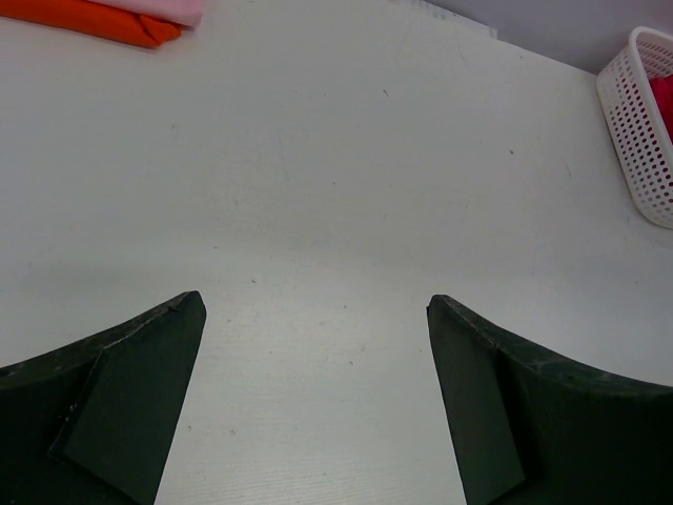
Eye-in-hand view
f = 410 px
Looking at this photo, what's the depth of point [482, 290]?
Answer:
~0.488 m
Where along the depth axis is point [126, 460], counting from the camera?
Answer:
~0.096 m
Which is the far one, point [72, 211] or point [654, 366]?
Answer:
Point [654, 366]
Check the photo: how much farther is point [343, 199] than point [477, 342]?
Answer:
~0.356 m
Camera-to-point [389, 24] range?
Answer:
~0.577 m
